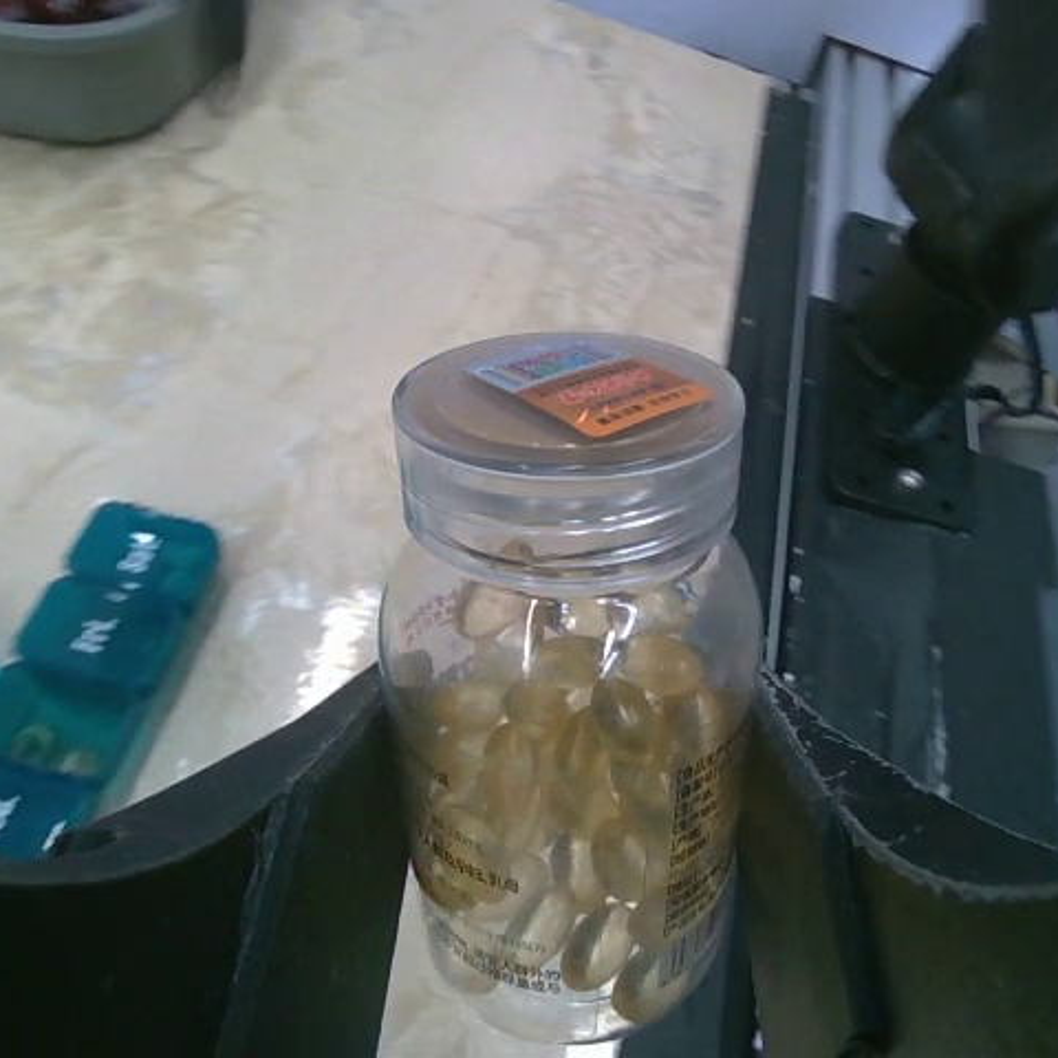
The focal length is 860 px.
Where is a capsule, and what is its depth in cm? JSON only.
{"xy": [598, 946], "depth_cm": 11.4}
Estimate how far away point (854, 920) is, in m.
0.069
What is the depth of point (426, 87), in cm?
46.4
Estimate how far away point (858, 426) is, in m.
0.393
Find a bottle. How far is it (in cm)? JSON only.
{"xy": [574, 618], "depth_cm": 9.5}
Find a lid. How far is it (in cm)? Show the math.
Pixel: (538, 441)
Edge pixels: (400, 461), (737, 461)
Size in the image = 737 - 400 = 337 px
True size ≈ 3.7 cm
Depth = focal length · true size / size in the image = 860 · 3.7 / 337 = 9.4 cm
